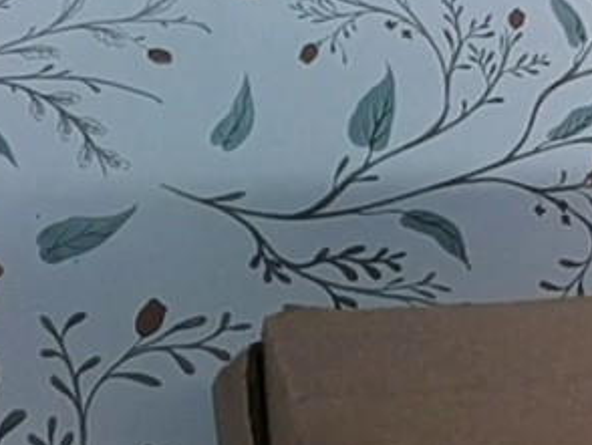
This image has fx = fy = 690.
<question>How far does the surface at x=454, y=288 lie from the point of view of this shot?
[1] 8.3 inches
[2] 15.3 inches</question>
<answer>[1]</answer>
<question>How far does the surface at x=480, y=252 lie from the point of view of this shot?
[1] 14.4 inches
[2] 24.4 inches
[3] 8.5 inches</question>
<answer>[3]</answer>
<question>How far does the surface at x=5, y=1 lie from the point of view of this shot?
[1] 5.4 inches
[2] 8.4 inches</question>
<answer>[2]</answer>
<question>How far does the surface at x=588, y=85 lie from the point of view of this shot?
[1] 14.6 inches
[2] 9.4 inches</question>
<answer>[2]</answer>
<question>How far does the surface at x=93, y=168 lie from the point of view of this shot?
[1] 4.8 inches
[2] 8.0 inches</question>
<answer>[2]</answer>
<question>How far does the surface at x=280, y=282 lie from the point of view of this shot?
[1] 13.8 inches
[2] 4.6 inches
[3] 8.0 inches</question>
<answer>[3]</answer>
